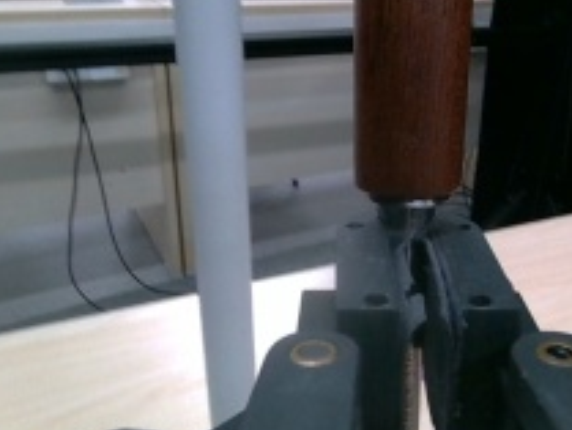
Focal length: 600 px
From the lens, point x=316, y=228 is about 2.02 m away.
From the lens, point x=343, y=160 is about 1.80 m away.
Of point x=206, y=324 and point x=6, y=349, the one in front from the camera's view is point x=206, y=324.
